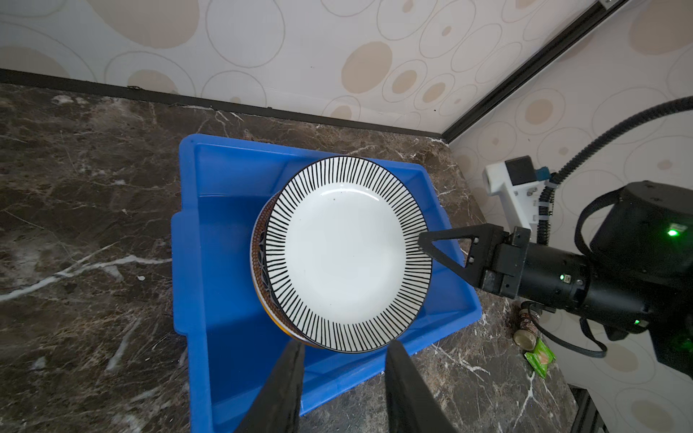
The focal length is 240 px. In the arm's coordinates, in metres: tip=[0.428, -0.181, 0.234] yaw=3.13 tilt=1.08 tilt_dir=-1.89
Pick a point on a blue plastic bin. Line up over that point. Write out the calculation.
Blue plastic bin: at (234, 173)
Where the gripper would land: (237, 367)
Gap right in the image ~ -0.049 m
Gap up in the image ~ 0.182 m
Image right, in the arm's axes = (cos(yaw), sin(yaw)) = (cos(3.13), sin(3.13)) = (-1.000, 0.012)
Image up, in the arm's axes = (-sin(yaw), cos(yaw)) = (-0.012, -1.000)
Move = gap right * image right + gap up * image up = -0.049 * (-1.000, 0.012) + 0.182 * (-0.012, -1.000) = (0.047, -0.183) m
Goal = tip + move = (0.428, -0.181) + (0.047, -0.183) = (0.475, -0.364) m
Length of the move = sqrt(0.047**2 + (-0.183)**2) = 0.189 m
Lined up already (within 0.02 m)? 0.189 >= 0.02, so no
